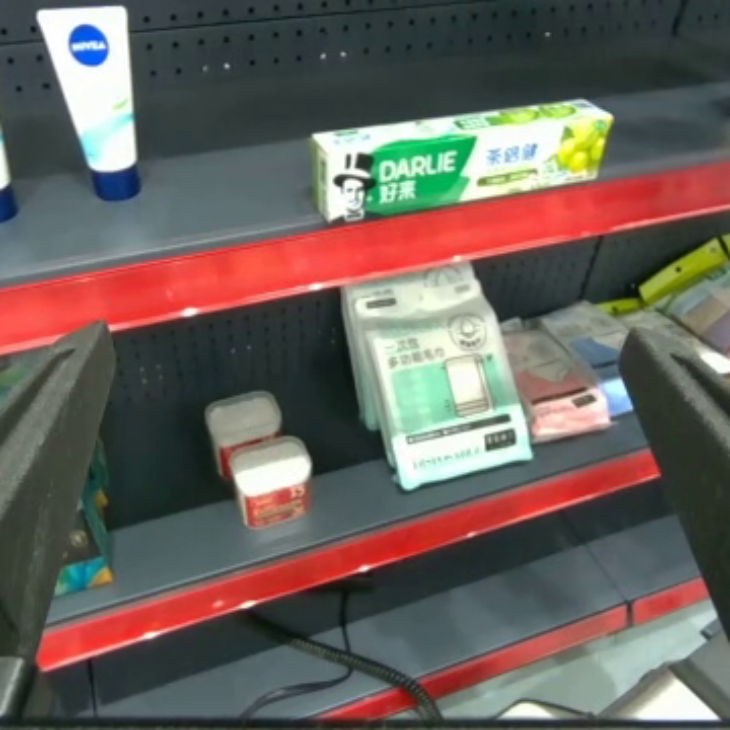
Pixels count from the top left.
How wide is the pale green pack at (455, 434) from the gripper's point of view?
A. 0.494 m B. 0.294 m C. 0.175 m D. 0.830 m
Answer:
C
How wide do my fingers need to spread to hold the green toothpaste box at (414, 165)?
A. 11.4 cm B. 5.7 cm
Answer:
B
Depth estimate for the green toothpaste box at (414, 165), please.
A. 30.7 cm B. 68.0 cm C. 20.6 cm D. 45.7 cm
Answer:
D
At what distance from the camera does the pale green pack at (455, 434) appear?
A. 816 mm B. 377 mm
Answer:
A
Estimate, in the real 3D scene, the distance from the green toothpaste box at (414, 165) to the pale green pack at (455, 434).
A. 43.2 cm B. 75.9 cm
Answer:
A
